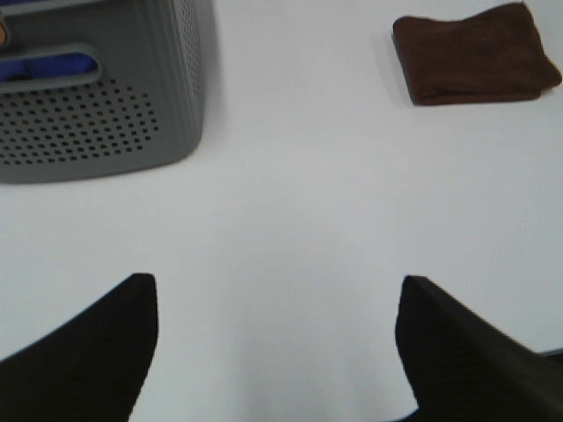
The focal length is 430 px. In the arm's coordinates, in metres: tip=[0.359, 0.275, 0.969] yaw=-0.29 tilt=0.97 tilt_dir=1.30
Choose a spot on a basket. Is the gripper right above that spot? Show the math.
Basket: at (98, 115)
Where the gripper would land: below the picture
Offset right in the picture ~ -0.163 m
Offset up in the picture ~ 0.235 m
Picture right, in the arm's axes = (cos(yaw), sin(yaw)) = (cos(-0.29), sin(-0.29)) = (0.958, -0.286)
Picture up, in the arm's axes = (-sin(yaw), cos(yaw)) = (0.286, 0.958)
Move = offset right * picture right + offset up * picture up = -0.163 * (0.958, -0.286) + 0.235 * (0.286, 0.958) = (-0.089, 0.272) m
Target = tip + move = (0.359, 0.275) + (-0.089, 0.272) = (0.270, 0.547) m
Length of the move = sqrt((-0.089)**2 + 0.272**2) = 0.286 m
Lined up (within 0.02 m)? 0.286 >= 0.02, so no
